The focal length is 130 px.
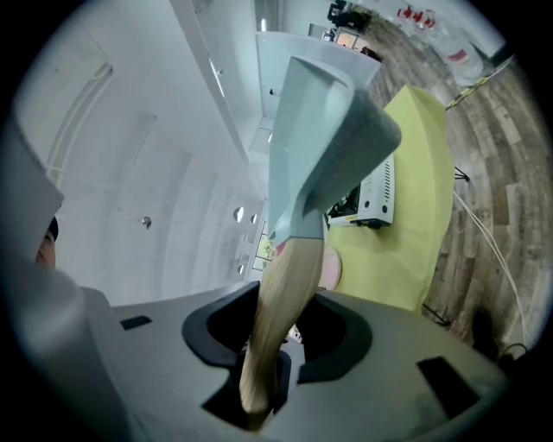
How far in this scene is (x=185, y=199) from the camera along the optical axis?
3.29 meters

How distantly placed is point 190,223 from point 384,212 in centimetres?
468.8

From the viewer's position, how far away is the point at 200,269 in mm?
4811

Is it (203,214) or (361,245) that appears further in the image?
(203,214)

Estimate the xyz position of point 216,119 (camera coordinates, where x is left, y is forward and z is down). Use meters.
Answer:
(0.909, 1.553, -1.458)

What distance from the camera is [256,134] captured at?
12.654 ft

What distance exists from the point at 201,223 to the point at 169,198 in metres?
1.86

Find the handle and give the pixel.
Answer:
(282,302)

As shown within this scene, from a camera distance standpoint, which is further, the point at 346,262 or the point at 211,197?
the point at 211,197

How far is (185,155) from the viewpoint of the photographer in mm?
2785

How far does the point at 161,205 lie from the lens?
2.47 metres

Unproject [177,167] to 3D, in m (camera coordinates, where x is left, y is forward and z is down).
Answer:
(2.509, 2.669, -1.251)

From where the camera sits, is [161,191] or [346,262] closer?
[346,262]

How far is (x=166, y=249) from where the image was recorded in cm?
288.6

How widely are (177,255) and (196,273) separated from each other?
5.178 ft

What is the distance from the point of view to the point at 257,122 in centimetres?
370.4

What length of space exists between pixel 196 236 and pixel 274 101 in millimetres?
5004

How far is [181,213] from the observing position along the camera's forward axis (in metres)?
3.25
